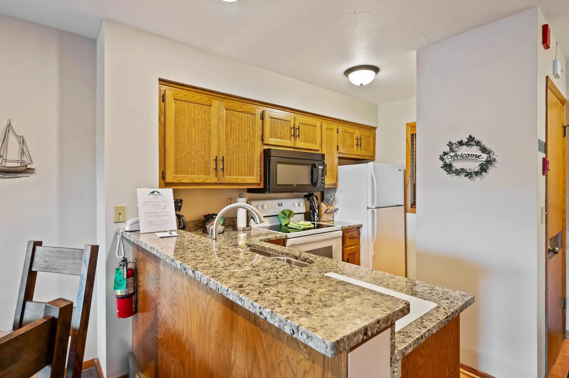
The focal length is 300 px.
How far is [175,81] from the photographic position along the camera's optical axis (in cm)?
226

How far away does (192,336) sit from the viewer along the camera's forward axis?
3.96 feet

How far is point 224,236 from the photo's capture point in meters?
2.44

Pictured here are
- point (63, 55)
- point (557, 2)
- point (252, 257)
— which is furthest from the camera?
point (63, 55)

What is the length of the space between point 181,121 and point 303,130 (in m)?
1.32

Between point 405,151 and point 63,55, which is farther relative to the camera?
point 405,151

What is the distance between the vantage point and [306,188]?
126 inches

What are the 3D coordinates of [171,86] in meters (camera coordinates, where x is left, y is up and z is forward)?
(0.84, 0.77, 2.25)

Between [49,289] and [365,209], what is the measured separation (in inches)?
110

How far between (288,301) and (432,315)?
22.8 inches

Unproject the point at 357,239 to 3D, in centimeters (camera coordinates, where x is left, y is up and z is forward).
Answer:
(-79, -55, 329)

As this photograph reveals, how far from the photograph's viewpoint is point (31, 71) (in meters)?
2.00

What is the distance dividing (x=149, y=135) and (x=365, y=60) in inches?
73.1

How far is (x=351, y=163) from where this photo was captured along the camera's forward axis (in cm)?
413

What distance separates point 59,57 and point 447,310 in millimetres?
2719

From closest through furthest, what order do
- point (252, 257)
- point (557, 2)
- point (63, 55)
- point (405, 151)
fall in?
point (252, 257) < point (557, 2) < point (63, 55) < point (405, 151)

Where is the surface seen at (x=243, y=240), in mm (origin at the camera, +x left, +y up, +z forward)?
(284, -355, 2076)

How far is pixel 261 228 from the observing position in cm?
296

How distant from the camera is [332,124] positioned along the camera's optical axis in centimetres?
347

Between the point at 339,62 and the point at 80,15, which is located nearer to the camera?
the point at 80,15

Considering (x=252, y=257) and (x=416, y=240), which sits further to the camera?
(x=416, y=240)

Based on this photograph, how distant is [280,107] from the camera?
9.78 ft

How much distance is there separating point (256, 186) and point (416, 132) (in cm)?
144
